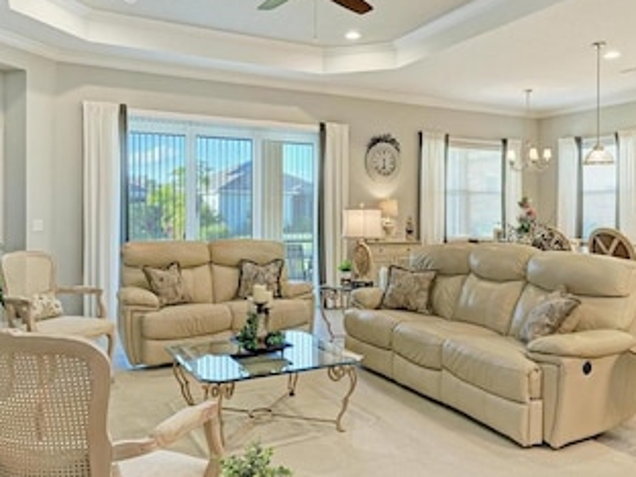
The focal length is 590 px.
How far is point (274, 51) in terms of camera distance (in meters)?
6.61

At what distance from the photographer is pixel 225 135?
705 cm

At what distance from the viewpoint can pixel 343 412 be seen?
3599mm

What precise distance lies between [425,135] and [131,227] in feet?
13.8

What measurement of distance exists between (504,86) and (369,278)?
9.88 feet

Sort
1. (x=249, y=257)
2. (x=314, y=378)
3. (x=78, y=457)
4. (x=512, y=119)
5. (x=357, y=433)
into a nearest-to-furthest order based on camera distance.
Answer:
1. (x=78, y=457)
2. (x=357, y=433)
3. (x=314, y=378)
4. (x=249, y=257)
5. (x=512, y=119)

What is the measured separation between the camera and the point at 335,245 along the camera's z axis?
756 cm

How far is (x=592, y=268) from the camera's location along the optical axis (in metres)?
3.60

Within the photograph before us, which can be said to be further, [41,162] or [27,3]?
[41,162]

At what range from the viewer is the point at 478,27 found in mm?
5194

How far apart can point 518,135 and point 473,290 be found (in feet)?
18.4

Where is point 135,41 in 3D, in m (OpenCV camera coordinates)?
(-1.81, -1.98, 5.85)

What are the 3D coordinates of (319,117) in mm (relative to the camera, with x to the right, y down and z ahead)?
(26, -1577, 7504)

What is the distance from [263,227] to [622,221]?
5.02 metres

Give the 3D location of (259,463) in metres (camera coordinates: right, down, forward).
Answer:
(-0.15, 0.59, 1.58)

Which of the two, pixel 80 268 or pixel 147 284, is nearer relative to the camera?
pixel 147 284

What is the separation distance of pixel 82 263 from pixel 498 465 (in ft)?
15.6

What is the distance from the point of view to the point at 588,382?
3218mm

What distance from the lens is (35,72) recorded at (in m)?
5.81

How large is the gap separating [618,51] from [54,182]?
5873mm

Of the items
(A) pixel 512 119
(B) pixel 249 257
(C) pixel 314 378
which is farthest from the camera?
(A) pixel 512 119

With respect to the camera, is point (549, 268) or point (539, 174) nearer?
point (549, 268)

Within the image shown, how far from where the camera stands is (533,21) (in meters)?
4.76
